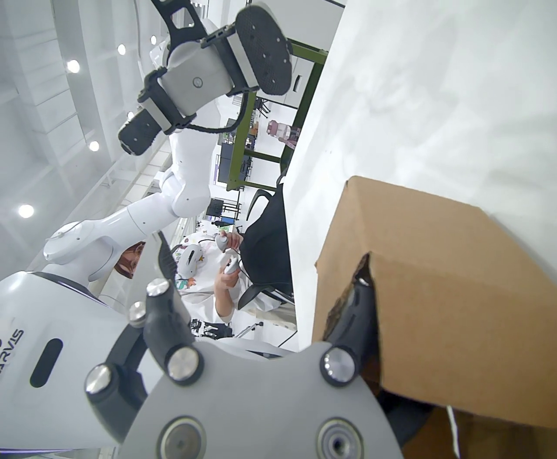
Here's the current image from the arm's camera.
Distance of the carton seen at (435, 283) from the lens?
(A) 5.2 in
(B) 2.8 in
B
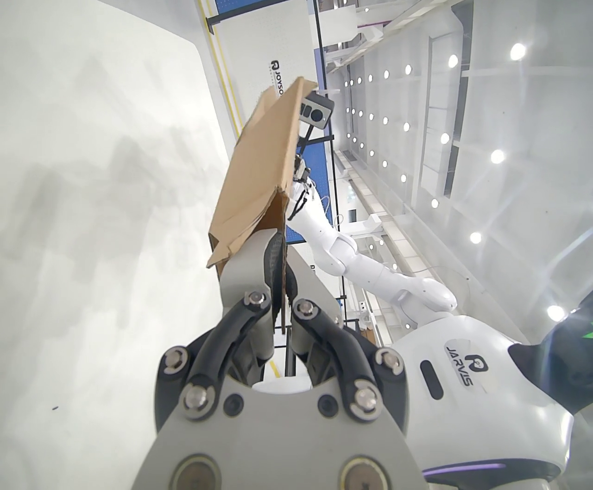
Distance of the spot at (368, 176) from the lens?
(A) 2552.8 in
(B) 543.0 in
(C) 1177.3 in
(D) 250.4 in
D
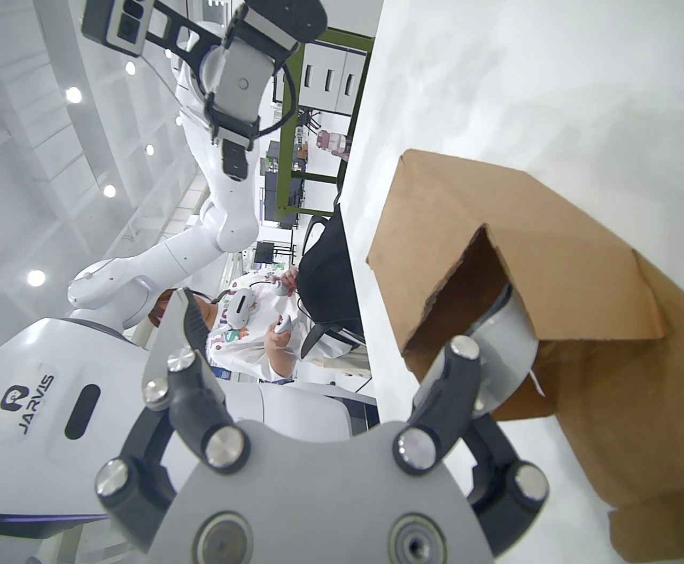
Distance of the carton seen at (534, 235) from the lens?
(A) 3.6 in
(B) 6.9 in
A
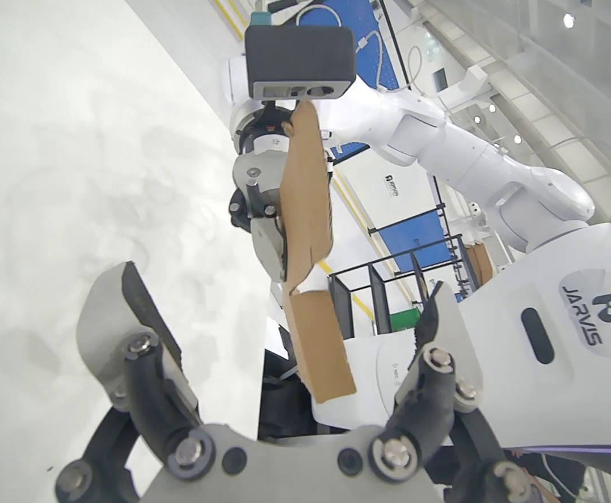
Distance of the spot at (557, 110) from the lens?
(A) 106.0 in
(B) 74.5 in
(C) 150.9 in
C
